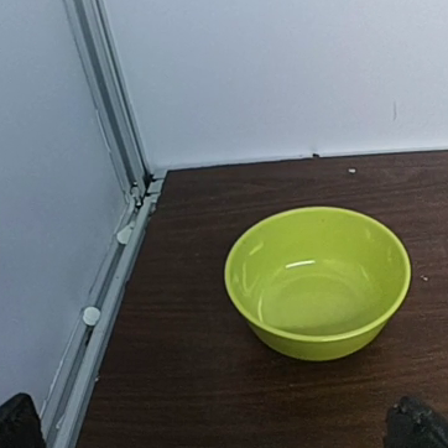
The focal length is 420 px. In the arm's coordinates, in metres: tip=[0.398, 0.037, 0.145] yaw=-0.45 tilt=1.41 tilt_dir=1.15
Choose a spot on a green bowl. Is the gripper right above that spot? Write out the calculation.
Green bowl: pixel (316, 276)
Where the gripper would land: below the picture
Error right in the picture ≈ 0.052 m
Error up in the picture ≈ 0.164 m
Picture right, in the arm's axes = (cos(yaw), sin(yaw)) = (cos(-0.45), sin(-0.45)) = (0.900, -0.435)
Picture up, in the arm's axes = (-sin(yaw), cos(yaw)) = (0.435, 0.900)
Move = error right × picture right + error up × picture up = 0.052 × (0.900, -0.435) + 0.164 × (0.435, 0.900) = (0.118, 0.125) m
Target = tip + move = (0.398, 0.037) + (0.118, 0.125) = (0.516, 0.162) m
Distance to move = √(0.118² + 0.125²) = 0.172 m
Lined up (within 0.02 m)? 0.172 ≥ 0.02, so no
